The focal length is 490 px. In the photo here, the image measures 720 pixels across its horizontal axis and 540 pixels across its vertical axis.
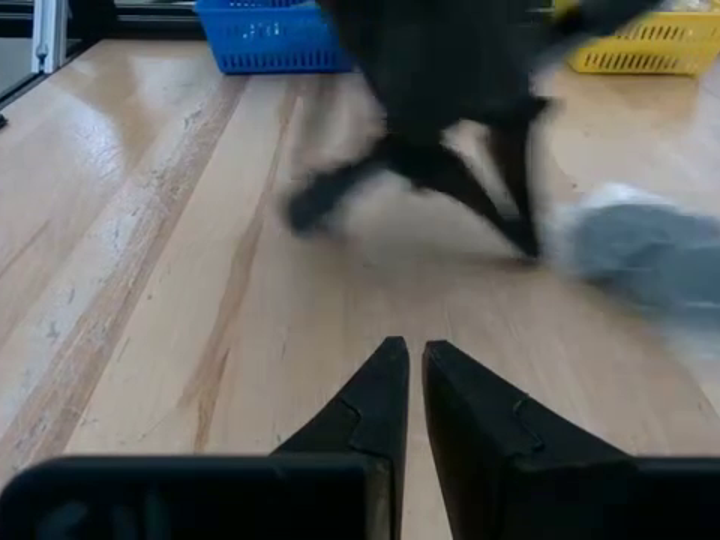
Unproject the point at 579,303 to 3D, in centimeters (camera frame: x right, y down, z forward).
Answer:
(10.1, 1.6, 22.5)

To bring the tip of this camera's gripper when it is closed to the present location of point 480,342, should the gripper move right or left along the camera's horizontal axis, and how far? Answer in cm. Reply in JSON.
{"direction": "right", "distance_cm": 3.9}

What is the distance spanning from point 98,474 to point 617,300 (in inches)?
9.31

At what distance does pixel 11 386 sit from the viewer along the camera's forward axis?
18.5 centimetres

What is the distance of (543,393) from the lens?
0.186 meters

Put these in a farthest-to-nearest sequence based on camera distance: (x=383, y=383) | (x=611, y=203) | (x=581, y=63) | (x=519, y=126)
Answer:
(x=581, y=63) > (x=611, y=203) > (x=519, y=126) > (x=383, y=383)

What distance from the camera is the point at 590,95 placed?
1.413ft

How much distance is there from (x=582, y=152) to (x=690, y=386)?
20.3 cm

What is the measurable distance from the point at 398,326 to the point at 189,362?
8.7cm

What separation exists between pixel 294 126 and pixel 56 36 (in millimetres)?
277

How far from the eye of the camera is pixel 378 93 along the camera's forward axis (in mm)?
199

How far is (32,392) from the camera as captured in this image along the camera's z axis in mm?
183

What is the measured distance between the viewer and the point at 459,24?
16.7 cm

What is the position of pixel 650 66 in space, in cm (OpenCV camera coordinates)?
(27.7, -19.4, 46.4)

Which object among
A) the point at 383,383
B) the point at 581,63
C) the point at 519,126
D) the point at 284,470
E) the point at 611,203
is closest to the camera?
the point at 284,470

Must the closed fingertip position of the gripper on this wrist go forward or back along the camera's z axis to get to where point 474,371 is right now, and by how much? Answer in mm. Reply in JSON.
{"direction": "back", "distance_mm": 22}

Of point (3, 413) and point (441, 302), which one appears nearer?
point (3, 413)

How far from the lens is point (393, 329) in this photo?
8.32 inches

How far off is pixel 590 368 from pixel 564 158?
0.624 feet

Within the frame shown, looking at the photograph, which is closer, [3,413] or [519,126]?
[3,413]

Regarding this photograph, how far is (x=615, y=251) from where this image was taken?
0.249 metres

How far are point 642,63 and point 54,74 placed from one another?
1.808 ft

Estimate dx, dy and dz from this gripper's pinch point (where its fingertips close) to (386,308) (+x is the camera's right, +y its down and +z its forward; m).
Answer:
(0.000, -0.002, 0.113)

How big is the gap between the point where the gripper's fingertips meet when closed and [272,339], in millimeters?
109

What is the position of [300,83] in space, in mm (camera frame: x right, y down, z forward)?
(-53, -168, 445)

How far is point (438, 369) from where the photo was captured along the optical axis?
89mm

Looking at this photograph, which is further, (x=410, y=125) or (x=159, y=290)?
(x=159, y=290)
